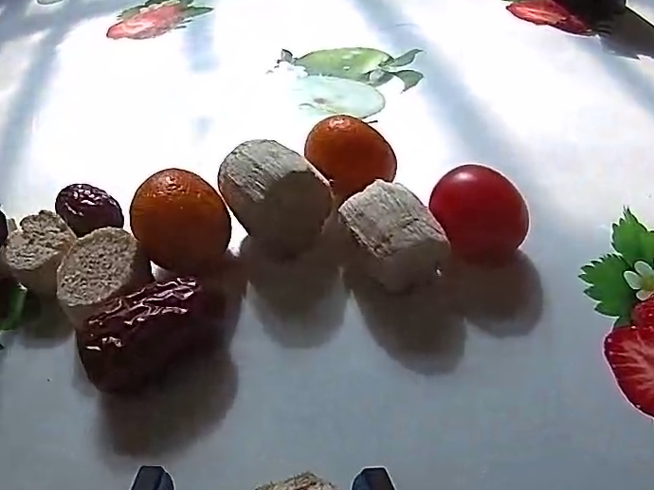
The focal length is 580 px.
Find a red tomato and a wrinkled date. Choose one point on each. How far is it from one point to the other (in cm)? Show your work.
Red tomato: at (481, 208), depth ≈ 16.5 cm
Wrinkled date: at (159, 324), depth ≈ 16.0 cm
Difference in the image plane ≈ 10.2 cm
Depth difference = 16.5 - 16.0 = 0.5 cm
Total distance = sqrt(difference in the image plane^2 + depth difference^2) = sqrt(10.2^2 + 0.5^2) = 10.2 cm
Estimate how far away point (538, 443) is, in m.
0.141
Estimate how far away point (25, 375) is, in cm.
18.7
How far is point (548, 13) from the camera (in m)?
0.288
